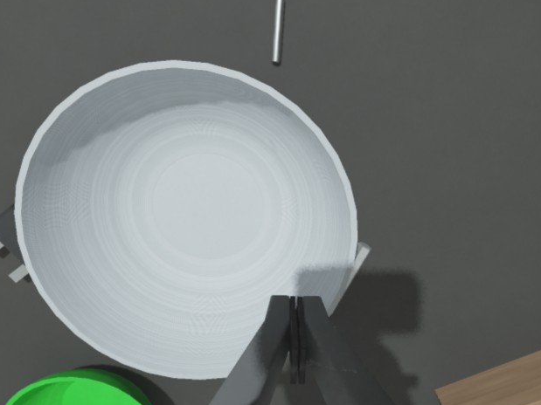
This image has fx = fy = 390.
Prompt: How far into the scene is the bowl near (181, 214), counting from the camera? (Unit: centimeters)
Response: About 24.9cm.

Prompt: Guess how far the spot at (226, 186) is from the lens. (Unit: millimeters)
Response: About 243mm.

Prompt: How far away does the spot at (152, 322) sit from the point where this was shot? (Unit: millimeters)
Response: About 240mm.

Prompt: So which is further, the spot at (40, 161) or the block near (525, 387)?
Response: The block near (525, 387).

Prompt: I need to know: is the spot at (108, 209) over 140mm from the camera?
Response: Yes.

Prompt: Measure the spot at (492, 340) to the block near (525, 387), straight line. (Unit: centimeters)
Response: About 3.4cm.

